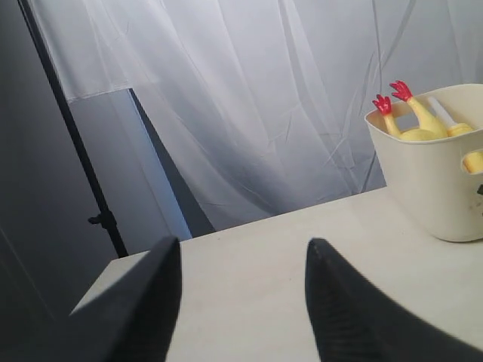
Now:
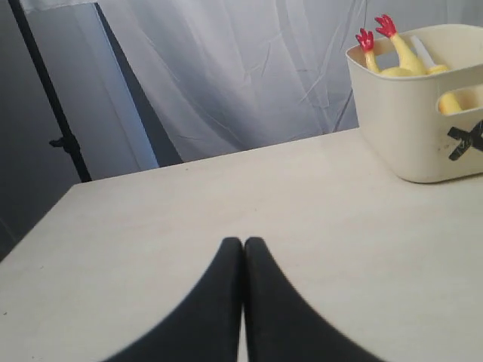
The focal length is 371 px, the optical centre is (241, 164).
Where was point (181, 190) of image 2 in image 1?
[215, 260]
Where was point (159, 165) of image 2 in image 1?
[192, 235]
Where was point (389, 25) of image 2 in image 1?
[405, 90]
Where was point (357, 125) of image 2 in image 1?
[384, 184]
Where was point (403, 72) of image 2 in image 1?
[424, 134]
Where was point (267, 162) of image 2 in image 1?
[298, 227]
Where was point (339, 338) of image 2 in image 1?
on the gripper
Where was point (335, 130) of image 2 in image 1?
[363, 189]
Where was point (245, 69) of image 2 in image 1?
[269, 137]
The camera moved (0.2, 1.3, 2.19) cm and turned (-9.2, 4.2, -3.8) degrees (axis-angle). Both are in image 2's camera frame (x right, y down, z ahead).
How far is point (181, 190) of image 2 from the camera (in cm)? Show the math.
In image 1: (215, 260)
Lens distortion: small
Without the rotation = (215, 260) rotated by (9.2, -4.2, 3.8) degrees = (184, 196)
Parallax in y = 196 - 190 = 6 px, too small to triangulate
Estimated depth ≈ 64.6 cm
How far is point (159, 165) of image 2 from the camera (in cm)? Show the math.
In image 1: (192, 235)
Lens distortion: small
Without the rotation = (192, 235) rotated by (9.2, -4.2, 3.8) degrees = (162, 171)
Parallax in y = 171 - 165 = 6 px, too small to triangulate
Estimated depth ≈ 112.8 cm
